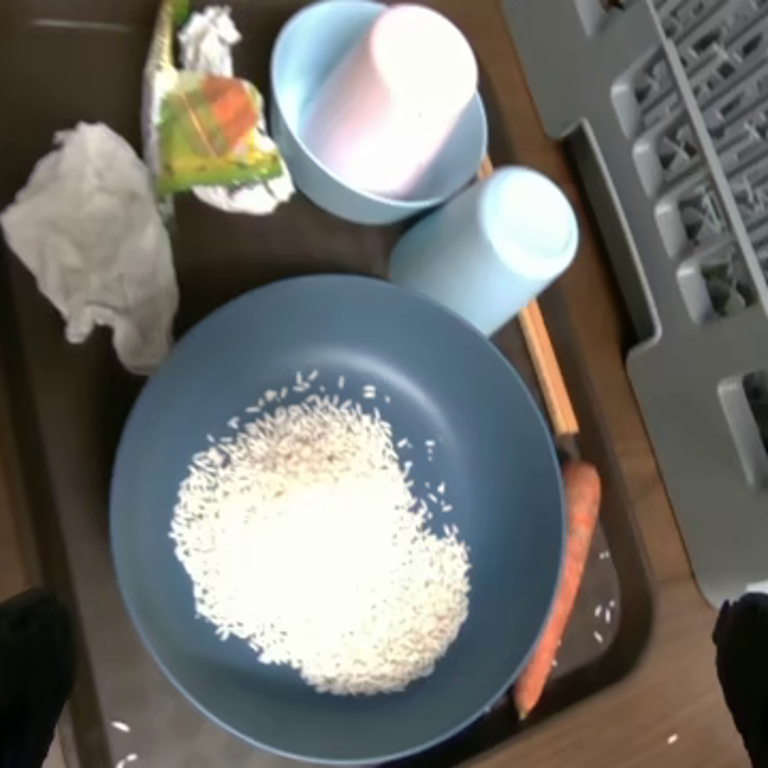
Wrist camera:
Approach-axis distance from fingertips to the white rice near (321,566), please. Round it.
18 centimeters.
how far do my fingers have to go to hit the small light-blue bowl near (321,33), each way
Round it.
Left 4 centimeters, then up 8 centimeters, then forward 33 centimeters.
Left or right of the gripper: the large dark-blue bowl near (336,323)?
Left.
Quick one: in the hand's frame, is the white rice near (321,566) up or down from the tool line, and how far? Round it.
Down 14 centimeters.
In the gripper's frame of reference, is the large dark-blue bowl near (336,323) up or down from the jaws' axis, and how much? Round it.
Down 5 centimeters.
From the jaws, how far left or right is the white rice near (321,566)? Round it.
Left 3 centimeters.
